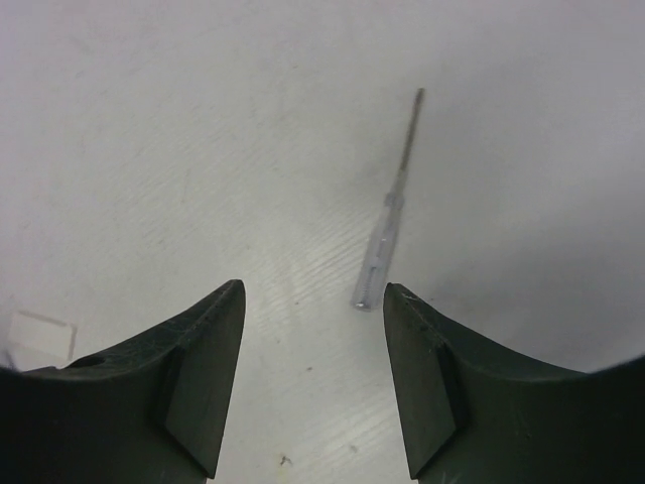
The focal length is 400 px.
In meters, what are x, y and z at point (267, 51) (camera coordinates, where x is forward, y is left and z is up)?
(0.265, 0.036, 0.127)

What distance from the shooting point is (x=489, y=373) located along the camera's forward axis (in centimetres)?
6.5

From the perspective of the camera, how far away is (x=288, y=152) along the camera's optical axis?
257 mm

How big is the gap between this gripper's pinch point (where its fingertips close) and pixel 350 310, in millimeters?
97

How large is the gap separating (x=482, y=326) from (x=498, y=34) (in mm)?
167

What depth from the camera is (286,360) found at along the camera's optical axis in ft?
0.822

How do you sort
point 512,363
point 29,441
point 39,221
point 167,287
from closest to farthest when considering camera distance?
point 29,441 < point 512,363 < point 167,287 < point 39,221

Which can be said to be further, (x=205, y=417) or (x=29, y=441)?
(x=205, y=417)

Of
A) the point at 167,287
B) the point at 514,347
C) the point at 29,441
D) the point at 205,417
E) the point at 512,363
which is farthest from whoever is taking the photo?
the point at 167,287

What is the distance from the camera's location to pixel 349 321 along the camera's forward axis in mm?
241

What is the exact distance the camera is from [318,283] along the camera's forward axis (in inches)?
9.75

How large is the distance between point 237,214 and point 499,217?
162mm

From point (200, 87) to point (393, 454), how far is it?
0.270 m

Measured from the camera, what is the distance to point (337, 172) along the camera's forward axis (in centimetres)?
24.8

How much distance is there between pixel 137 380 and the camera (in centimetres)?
6.2

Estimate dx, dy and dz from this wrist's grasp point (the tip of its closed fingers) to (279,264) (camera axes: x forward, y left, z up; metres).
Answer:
(0.106, 0.023, 0.003)

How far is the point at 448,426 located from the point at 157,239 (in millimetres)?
251

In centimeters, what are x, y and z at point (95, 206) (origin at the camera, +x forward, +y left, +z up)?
(29.7, 17.0, 2.6)

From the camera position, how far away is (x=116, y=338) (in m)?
0.286

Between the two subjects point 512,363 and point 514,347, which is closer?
point 512,363

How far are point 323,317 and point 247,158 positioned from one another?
115mm

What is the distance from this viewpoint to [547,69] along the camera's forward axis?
218mm

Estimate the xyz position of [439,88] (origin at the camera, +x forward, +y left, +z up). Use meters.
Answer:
(0.234, -0.071, 0.090)

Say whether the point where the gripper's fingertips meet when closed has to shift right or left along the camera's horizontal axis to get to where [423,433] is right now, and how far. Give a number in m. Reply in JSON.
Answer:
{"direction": "right", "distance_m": 0.028}

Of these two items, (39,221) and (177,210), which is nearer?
(177,210)

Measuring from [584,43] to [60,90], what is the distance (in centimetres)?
36.4

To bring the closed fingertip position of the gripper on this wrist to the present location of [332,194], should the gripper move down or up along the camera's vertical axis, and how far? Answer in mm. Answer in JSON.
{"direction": "up", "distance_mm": 48}
